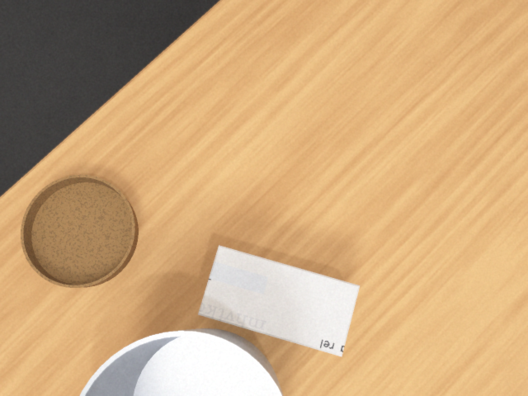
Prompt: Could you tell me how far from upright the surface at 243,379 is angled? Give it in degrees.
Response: 90

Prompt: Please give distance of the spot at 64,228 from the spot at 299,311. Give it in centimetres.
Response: 14.3

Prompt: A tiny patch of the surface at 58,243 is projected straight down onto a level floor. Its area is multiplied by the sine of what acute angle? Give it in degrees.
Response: 90

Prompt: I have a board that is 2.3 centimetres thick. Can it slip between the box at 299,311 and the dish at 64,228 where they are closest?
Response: yes

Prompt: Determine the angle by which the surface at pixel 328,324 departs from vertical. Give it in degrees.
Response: 90

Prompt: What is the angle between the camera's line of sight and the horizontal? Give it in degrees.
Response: 79

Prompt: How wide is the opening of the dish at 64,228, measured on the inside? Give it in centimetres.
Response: 5.9

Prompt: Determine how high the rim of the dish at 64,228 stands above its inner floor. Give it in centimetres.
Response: 1.0

